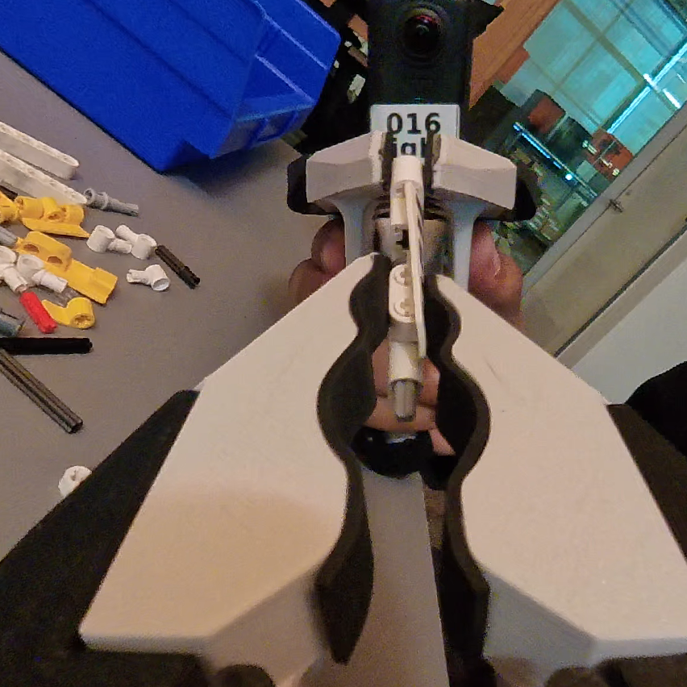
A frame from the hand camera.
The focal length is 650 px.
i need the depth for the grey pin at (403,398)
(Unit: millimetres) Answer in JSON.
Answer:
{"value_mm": 134}
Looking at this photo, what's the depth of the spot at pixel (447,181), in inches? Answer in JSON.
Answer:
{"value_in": 6.2}
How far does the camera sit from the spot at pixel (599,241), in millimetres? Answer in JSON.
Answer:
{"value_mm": 3688}
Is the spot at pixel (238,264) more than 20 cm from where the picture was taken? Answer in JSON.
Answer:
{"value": true}
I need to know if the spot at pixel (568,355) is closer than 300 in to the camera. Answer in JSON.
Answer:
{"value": true}
